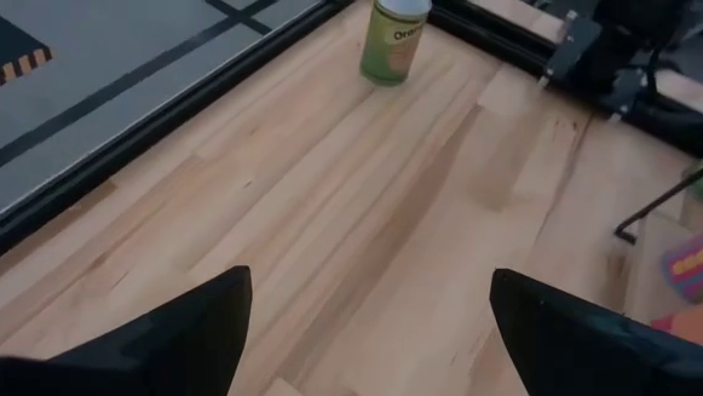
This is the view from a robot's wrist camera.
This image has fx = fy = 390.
the green can at (393, 28) up/down offset (gripper frame) (cm; use signs: + is up) ... 11.2
the green can at (393, 28) forward separation from the jaw tips along the gripper's pointing direction (cm) ... 41.3
the green can at (393, 28) left/right of gripper ... right
